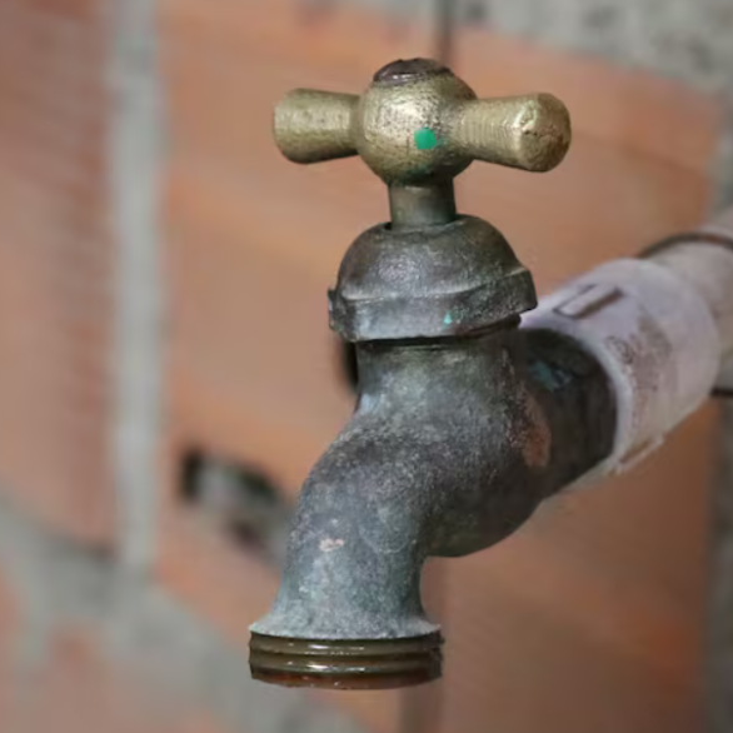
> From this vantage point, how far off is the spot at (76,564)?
~30.4 inches
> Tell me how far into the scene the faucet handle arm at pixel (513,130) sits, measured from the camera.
~14.7 inches
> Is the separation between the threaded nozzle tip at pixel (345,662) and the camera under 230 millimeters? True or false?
False
